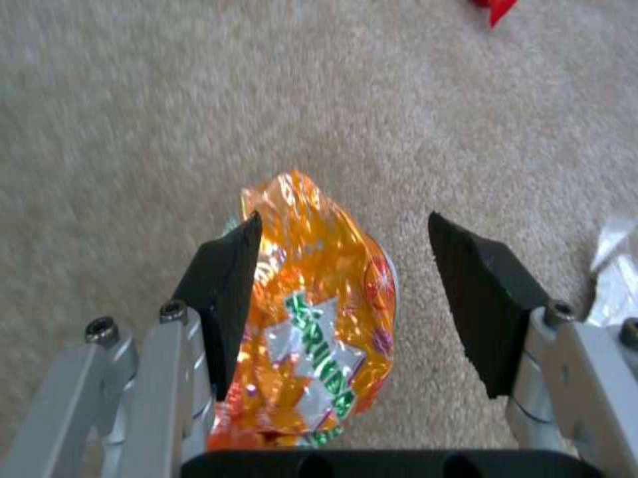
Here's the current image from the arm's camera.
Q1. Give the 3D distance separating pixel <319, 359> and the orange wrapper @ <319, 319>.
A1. 13 millimetres

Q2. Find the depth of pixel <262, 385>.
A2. 134 millimetres

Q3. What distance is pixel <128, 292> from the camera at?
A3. 161 millimetres

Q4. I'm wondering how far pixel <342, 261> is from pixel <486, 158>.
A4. 183 millimetres

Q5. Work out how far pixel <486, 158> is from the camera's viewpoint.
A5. 266 millimetres

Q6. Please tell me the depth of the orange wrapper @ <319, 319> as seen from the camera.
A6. 147 millimetres

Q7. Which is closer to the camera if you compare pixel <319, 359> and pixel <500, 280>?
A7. pixel <500, 280>

